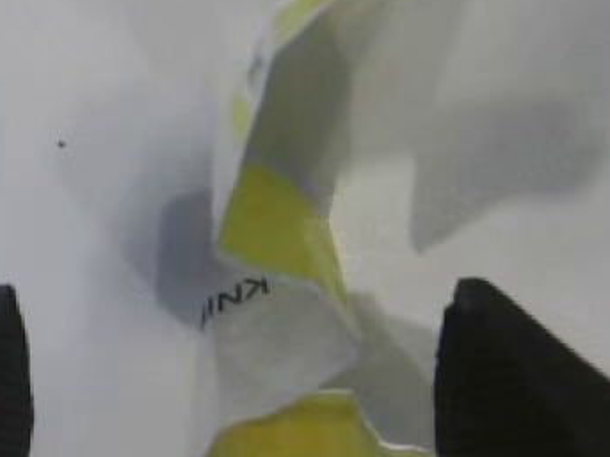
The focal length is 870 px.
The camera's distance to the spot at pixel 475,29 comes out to 13.3cm.
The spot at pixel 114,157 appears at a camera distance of 13.7cm.
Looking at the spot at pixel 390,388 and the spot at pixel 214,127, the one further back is the spot at pixel 390,388.
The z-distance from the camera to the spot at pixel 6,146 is 13.5cm.
